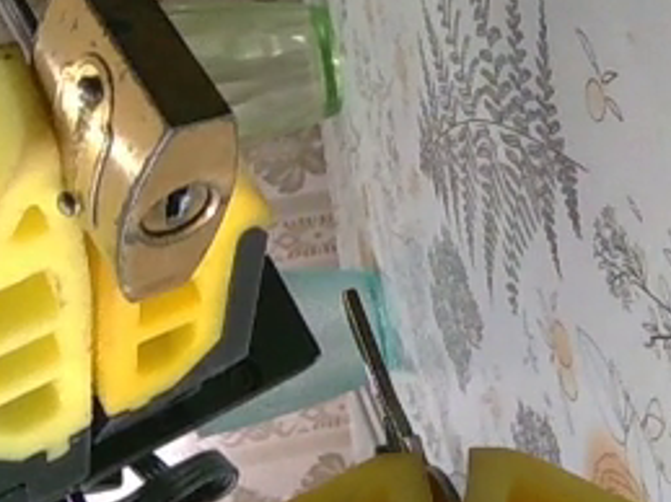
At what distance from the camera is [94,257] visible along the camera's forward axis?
0.441 feet

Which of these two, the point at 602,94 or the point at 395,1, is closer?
the point at 602,94

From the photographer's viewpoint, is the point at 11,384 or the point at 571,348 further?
the point at 571,348

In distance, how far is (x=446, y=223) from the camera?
1.056ft

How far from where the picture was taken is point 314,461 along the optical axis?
82.4 cm

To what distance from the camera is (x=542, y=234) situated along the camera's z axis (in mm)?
220

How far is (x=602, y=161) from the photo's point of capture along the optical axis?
177 millimetres

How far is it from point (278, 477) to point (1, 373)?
0.701 meters

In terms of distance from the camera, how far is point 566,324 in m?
0.215

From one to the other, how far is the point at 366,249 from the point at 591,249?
0.348m

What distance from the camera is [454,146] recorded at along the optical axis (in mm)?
290

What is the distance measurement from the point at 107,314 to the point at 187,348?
0.021m

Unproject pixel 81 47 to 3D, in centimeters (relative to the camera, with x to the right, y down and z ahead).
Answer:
(-2.7, -2.2, 10.8)

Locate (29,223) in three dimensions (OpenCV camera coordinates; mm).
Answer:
(-35, -3, 122)

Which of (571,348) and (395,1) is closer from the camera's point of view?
(571,348)

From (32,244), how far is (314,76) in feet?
1.344

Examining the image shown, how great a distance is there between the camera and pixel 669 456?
6.76 inches

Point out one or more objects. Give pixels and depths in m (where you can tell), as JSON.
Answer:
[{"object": "padlock", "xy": [133, 151], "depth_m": 0.104}, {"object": "key", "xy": [384, 384]}]
